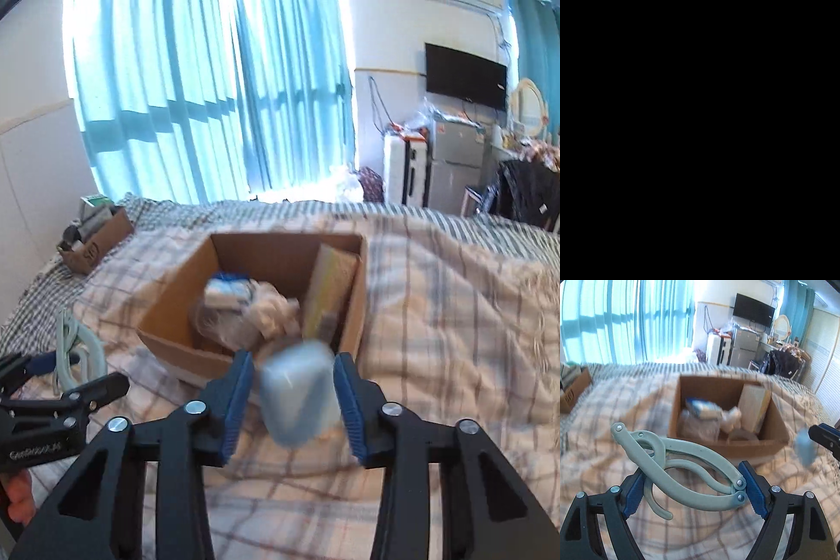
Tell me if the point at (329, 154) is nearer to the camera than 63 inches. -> No.
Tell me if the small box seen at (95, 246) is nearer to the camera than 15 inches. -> No.
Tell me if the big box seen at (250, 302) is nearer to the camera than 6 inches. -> No.
